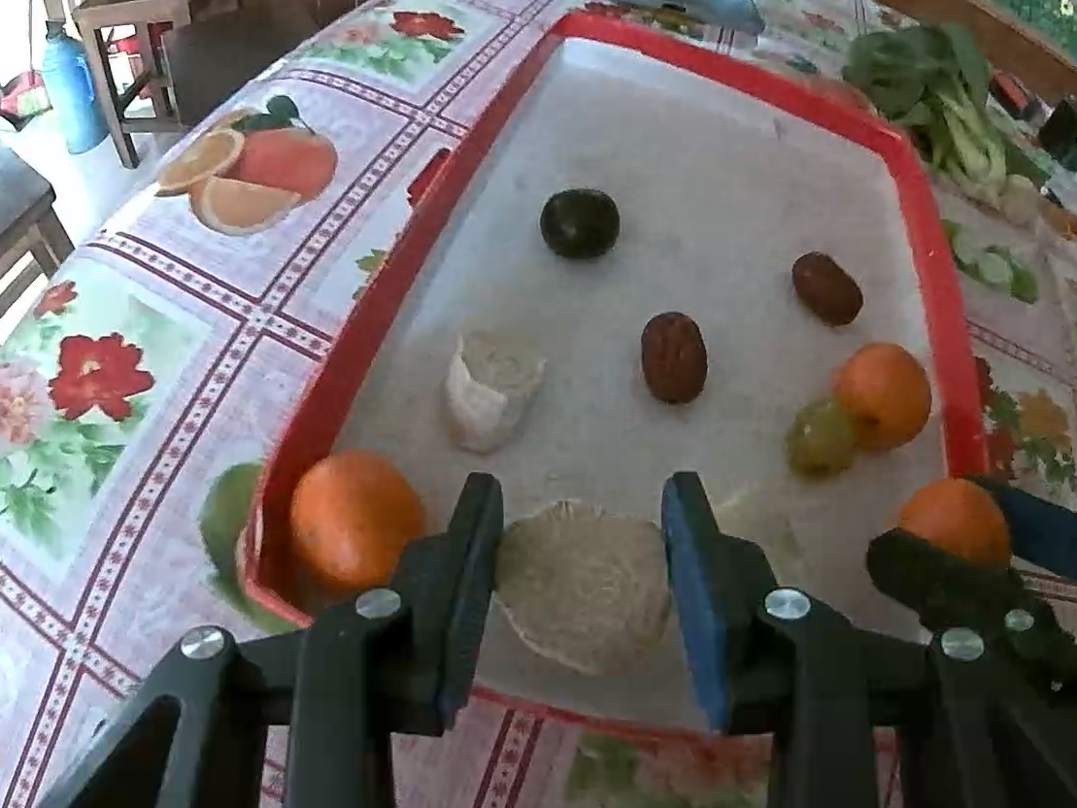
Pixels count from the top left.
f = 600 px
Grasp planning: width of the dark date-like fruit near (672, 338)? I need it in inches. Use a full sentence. The physical width of the dark date-like fruit near (672, 338) comes out to 0.8 in.
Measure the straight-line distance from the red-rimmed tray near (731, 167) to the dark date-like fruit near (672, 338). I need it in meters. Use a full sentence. The straight-line distance between the red-rimmed tray near (731, 167) and the dark date-like fruit near (672, 338) is 0.127 m.
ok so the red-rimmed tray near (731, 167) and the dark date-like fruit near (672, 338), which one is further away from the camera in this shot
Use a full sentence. Of the two, the red-rimmed tray near (731, 167) and the dark date-like fruit near (672, 338), the farther is the red-rimmed tray.
